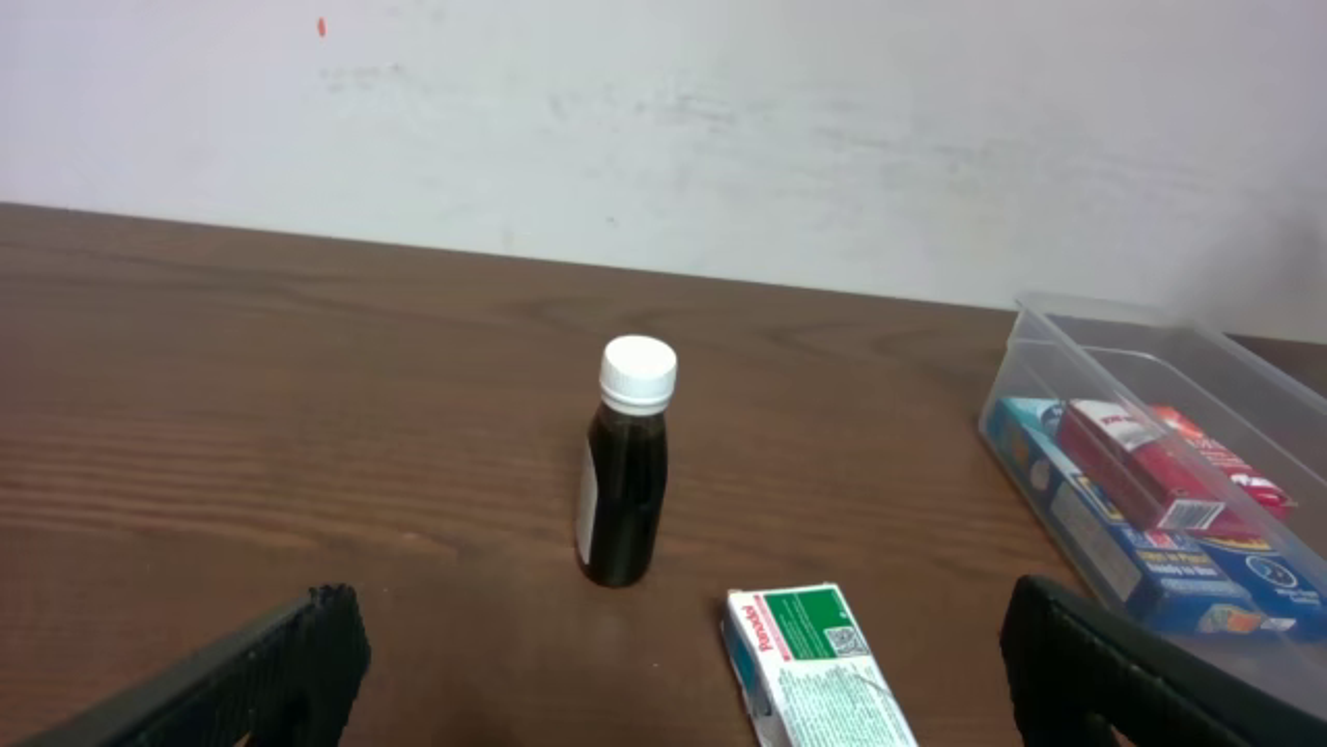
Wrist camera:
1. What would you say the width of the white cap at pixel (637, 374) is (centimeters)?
About 2.8 centimeters
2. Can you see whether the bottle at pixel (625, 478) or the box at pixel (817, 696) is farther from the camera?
The bottle
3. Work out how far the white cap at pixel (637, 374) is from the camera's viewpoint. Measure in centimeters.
About 25.9 centimeters
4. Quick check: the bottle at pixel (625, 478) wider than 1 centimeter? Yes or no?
Yes
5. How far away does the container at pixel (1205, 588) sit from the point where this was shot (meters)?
About 0.316 meters
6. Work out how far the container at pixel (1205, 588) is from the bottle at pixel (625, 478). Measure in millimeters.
About 281 millimeters
